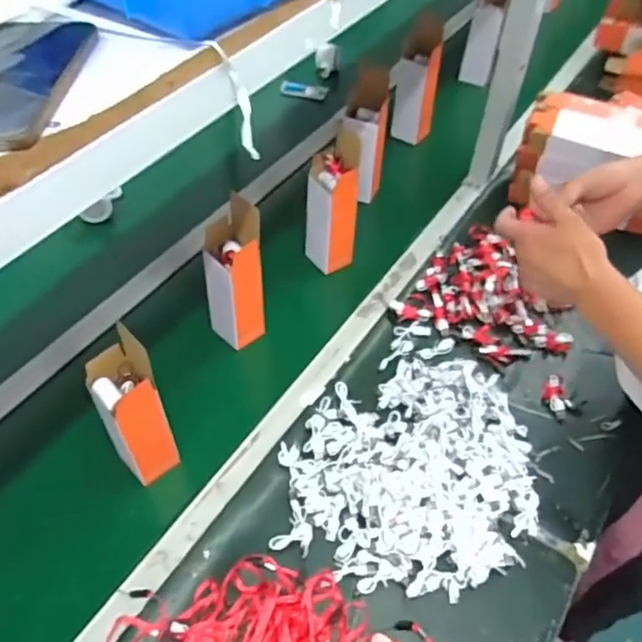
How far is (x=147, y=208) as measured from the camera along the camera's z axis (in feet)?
4.027

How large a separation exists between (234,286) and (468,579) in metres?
0.474

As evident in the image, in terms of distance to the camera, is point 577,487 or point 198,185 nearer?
point 577,487

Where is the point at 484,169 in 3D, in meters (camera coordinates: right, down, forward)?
(0.322, -0.298, 1.204)

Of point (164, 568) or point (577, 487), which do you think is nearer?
point (164, 568)

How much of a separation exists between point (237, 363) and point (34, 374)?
0.990 feet

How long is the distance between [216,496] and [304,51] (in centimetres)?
54.0

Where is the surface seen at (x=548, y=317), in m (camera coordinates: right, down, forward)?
(0.376, -0.005, 1.013)

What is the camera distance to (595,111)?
3.438ft

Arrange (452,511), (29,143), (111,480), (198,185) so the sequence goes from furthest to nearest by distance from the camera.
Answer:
1. (198,185)
2. (111,480)
3. (452,511)
4. (29,143)

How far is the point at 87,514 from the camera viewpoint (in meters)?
0.816

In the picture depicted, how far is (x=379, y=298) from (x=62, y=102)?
69.0 cm

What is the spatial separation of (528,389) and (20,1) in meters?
0.778

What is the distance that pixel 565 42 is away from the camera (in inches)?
79.36

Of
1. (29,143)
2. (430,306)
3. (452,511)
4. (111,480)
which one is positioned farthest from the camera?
(430,306)

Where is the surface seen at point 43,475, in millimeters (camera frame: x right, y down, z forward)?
(-369, 205, 814)

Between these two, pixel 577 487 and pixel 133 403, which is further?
pixel 577 487

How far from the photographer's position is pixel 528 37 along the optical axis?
1.016 metres

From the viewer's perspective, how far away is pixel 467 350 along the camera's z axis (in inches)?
38.16

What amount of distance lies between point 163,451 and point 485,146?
81.7 centimetres

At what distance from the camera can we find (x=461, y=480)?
0.784 meters

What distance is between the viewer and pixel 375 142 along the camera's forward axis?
3.507 feet

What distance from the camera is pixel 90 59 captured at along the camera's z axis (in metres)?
0.426
